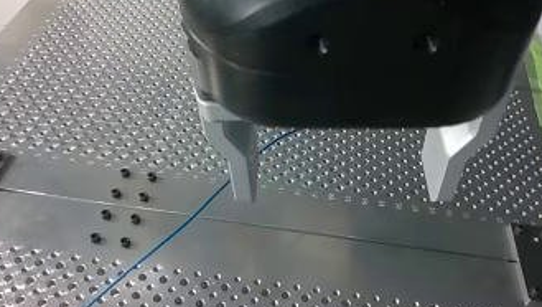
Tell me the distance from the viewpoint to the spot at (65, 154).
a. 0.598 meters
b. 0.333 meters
a
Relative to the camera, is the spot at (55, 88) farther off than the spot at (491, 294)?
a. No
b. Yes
b
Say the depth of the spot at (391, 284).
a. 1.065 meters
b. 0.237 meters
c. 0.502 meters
c
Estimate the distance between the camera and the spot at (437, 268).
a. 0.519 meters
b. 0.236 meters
a
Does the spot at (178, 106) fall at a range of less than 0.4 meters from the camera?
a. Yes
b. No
b
